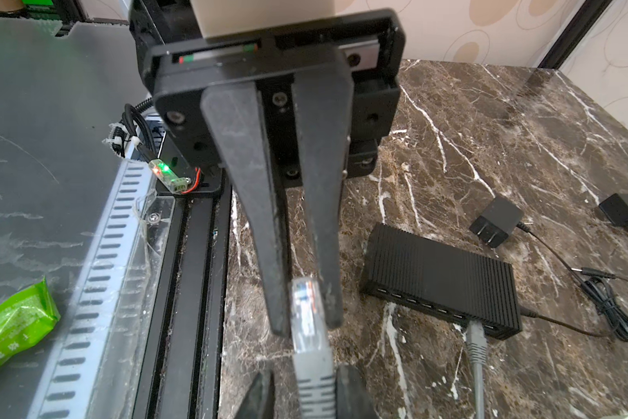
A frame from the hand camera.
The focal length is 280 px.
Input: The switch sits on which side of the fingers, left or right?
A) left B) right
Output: B)
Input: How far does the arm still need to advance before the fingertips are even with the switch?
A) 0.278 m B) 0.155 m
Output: B)
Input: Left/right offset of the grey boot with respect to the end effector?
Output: Right 0.005 m.
